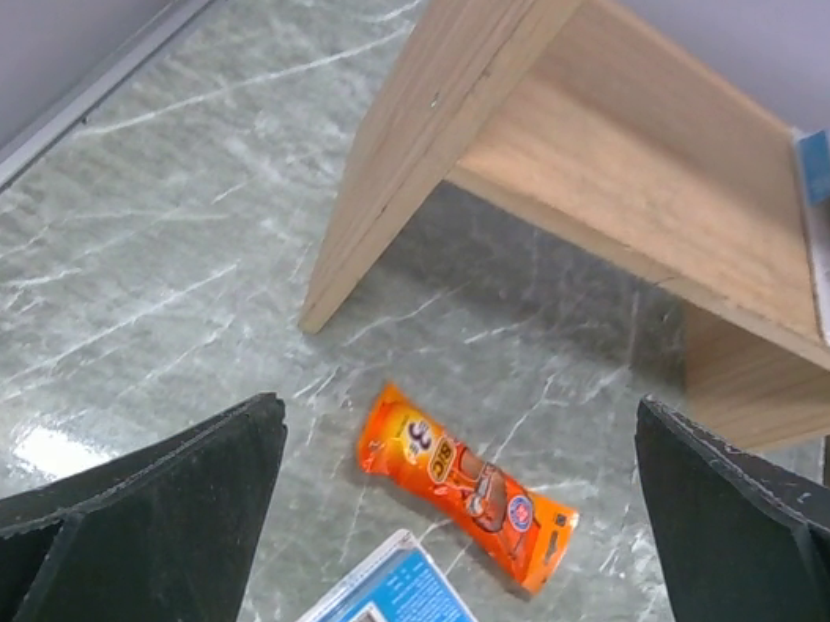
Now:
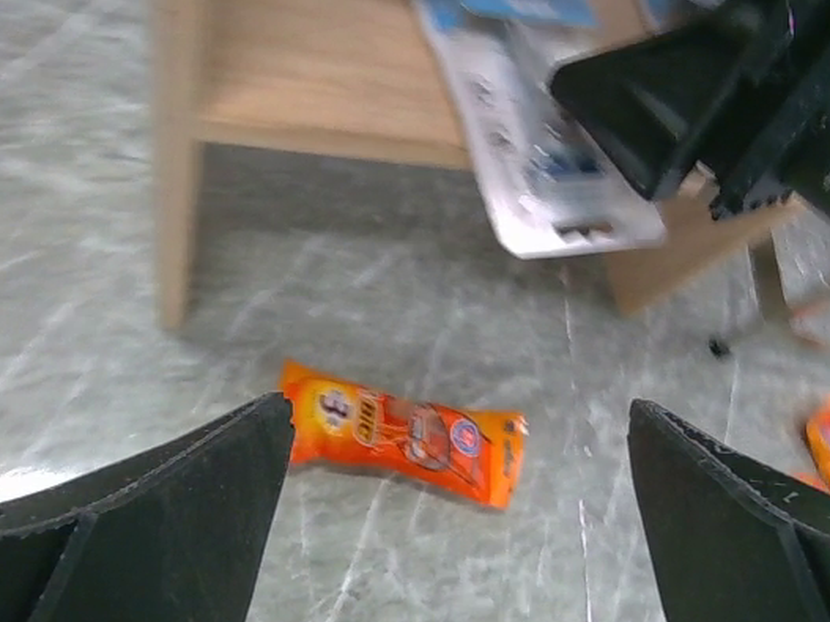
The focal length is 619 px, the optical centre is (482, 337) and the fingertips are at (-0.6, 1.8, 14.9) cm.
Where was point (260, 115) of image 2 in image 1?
[499, 175]
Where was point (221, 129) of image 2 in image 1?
[463, 175]
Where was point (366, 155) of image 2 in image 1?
[555, 230]
